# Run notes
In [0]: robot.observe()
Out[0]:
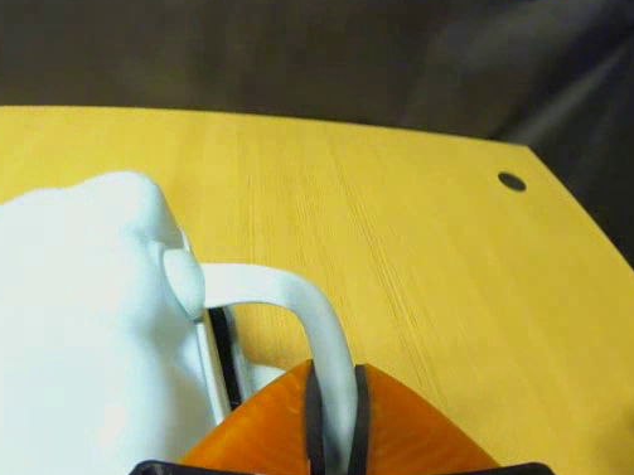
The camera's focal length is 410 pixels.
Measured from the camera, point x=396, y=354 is 34.5 cm away.
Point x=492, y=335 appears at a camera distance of 37.5 cm.
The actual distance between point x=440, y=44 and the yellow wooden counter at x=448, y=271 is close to 39.9 cm.
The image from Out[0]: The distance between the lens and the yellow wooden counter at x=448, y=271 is 43.5 cm.
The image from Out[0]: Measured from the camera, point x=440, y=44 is 53.8 cm away.
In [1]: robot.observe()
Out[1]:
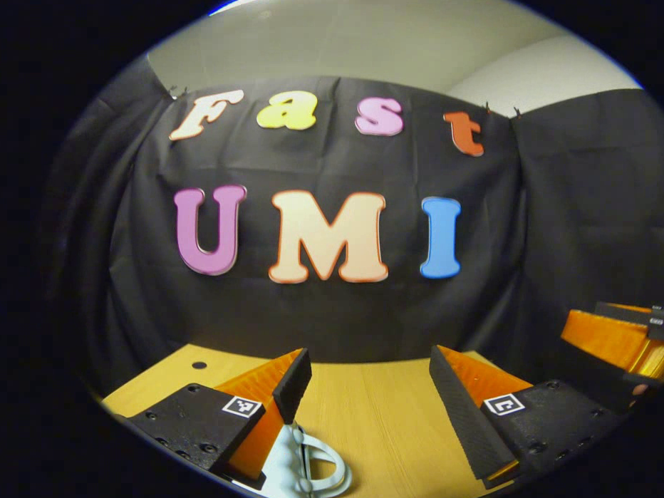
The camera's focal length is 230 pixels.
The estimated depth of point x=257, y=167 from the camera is 63.7 cm.
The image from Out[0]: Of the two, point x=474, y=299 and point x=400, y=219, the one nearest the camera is point x=474, y=299.
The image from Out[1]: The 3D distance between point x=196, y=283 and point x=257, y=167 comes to 45.8 cm.
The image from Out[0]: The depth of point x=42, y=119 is 48.9 cm.
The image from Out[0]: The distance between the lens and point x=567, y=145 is 70.0 cm.
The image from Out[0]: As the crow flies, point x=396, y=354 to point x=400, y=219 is 20.8 cm.
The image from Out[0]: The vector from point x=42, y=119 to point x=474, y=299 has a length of 66.0 cm.
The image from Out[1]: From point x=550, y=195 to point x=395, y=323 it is 83.4 cm.
